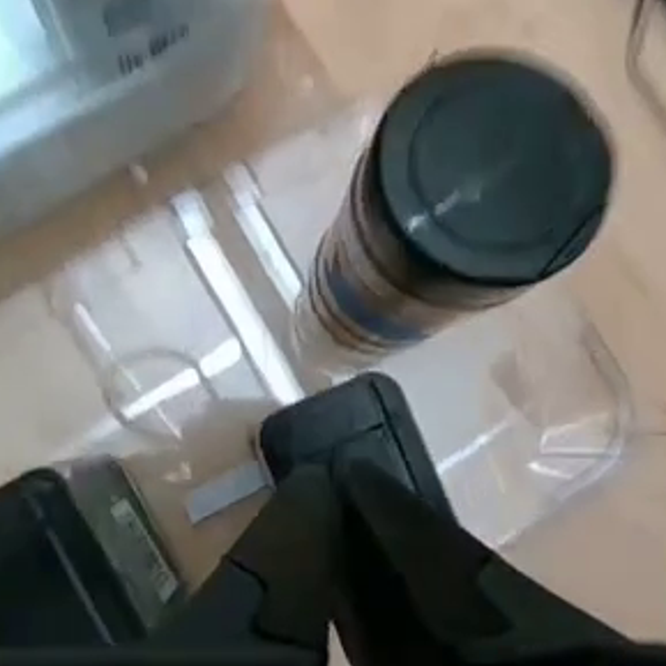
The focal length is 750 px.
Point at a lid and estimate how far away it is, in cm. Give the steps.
Position in the image: (492, 153)
Edge pixels: (379, 170), (611, 170)
Size in pixels = 611 - 379 = 232 px
True size ≈ 4.3 cm
Depth = focal length · true size / size in pixels = 750 · 4.3 / 232 = 13.9 cm
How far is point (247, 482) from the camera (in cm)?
23.5
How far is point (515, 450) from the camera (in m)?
0.240
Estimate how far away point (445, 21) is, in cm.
25.2
